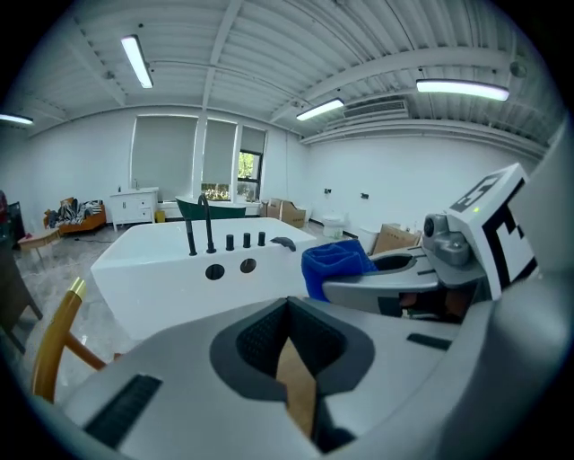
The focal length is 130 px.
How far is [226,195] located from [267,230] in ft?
10.108

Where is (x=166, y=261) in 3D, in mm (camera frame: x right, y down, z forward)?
(-593, 153, 538)

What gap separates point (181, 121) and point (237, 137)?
1488 mm

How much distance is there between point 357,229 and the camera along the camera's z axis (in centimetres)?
317.3

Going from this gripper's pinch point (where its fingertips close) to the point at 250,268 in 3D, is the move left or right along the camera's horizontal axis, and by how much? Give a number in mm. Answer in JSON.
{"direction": "left", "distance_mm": 238}

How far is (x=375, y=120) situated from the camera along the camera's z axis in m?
2.009

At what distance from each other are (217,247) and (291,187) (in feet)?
13.240

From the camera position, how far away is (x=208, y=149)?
9.456 ft

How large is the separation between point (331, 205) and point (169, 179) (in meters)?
4.322

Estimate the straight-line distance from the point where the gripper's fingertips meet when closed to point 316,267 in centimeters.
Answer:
3.5

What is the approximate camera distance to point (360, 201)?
3.098 meters

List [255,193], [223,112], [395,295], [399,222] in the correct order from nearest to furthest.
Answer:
[395,295] < [399,222] < [223,112] < [255,193]

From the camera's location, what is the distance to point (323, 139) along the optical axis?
138.61 inches

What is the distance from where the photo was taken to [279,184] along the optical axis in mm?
4196

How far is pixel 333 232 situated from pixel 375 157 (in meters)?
2.065

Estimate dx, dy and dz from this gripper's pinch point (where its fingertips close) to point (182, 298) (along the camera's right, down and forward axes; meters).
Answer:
(-0.606, 0.337, 0.516)

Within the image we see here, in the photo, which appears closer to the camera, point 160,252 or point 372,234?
point 160,252

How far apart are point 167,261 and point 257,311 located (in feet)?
2.423

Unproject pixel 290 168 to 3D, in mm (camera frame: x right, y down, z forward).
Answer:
(133, -2038, 4186)

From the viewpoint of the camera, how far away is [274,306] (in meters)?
0.092

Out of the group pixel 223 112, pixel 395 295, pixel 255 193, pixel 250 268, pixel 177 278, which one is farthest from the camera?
pixel 255 193

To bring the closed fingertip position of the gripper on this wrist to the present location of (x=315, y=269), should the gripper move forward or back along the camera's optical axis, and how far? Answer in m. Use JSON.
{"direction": "forward", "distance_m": 0.021}

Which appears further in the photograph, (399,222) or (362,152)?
(362,152)

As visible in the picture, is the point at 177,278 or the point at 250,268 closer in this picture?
the point at 177,278

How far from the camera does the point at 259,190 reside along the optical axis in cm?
413.2

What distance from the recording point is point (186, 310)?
657 millimetres

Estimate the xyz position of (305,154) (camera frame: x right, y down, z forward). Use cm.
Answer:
(66.4, -261.8, 429.2)
